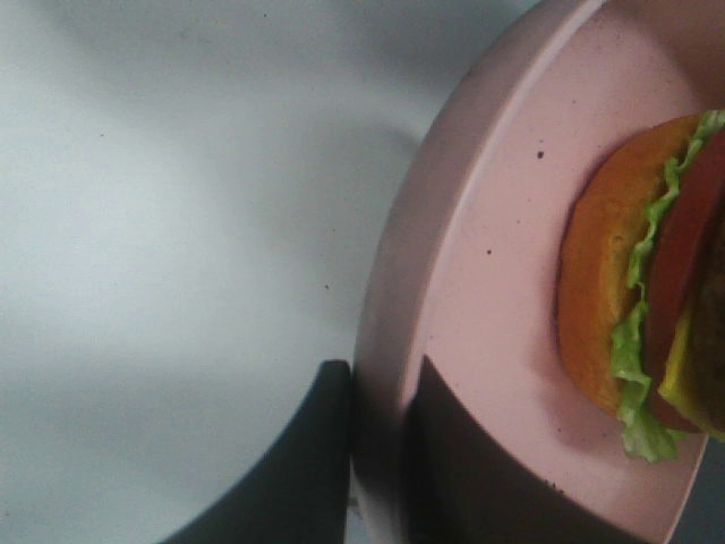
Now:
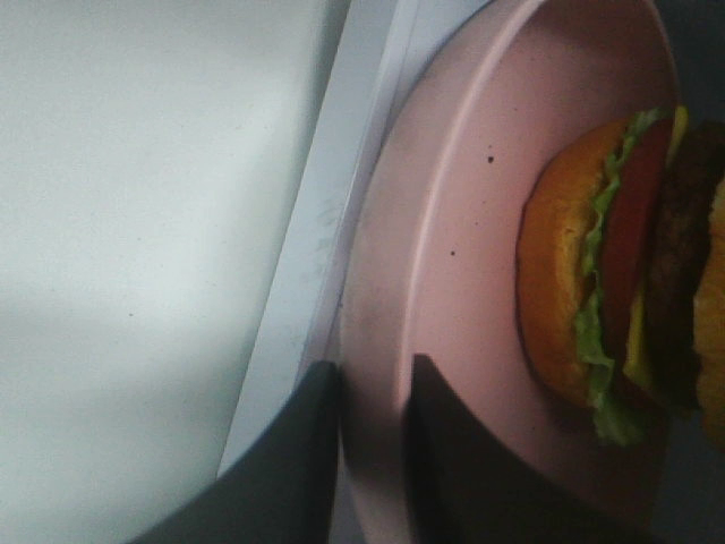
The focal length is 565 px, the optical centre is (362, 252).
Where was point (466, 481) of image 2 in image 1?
on the gripper
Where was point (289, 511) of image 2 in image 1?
on the gripper
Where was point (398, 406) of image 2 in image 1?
moved
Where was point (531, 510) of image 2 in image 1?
on the gripper
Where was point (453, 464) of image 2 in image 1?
on the gripper
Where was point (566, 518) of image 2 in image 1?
on the gripper
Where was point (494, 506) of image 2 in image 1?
on the gripper
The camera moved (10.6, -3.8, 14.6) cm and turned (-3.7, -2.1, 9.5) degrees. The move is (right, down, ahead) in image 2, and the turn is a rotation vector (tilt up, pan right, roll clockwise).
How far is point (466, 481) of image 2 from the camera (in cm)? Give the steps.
In image 1: it moves with the camera, so can't triangulate
Depth ≈ 7.7 cm
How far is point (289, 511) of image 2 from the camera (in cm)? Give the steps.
In image 1: it moves with the camera, so can't triangulate
Depth ≈ 6.4 cm
